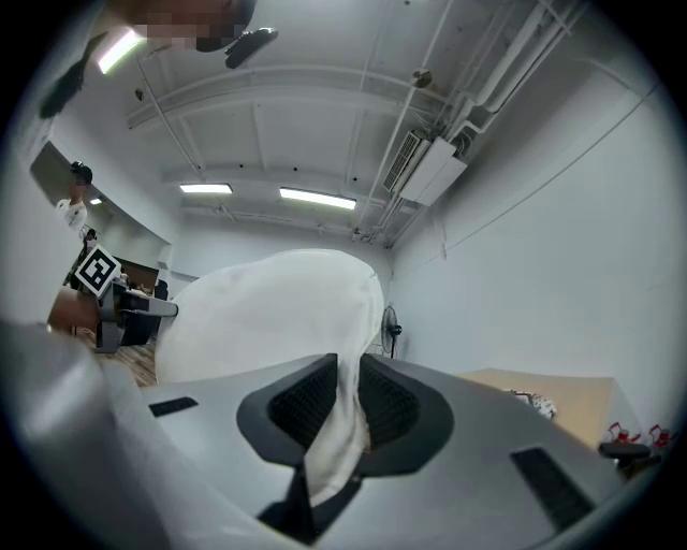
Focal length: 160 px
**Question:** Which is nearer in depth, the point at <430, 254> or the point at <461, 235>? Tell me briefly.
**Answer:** The point at <461, 235> is the nearer one.

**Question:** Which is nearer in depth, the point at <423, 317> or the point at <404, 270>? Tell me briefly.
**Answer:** The point at <423, 317> is the nearer one.

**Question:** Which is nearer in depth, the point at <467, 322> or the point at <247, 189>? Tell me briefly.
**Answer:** The point at <467, 322> is the nearer one.

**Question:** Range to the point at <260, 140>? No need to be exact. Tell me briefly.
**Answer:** Somewhere near 1.9 m.

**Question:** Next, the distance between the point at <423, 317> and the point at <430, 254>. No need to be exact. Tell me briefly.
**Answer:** I get 1.0 m.

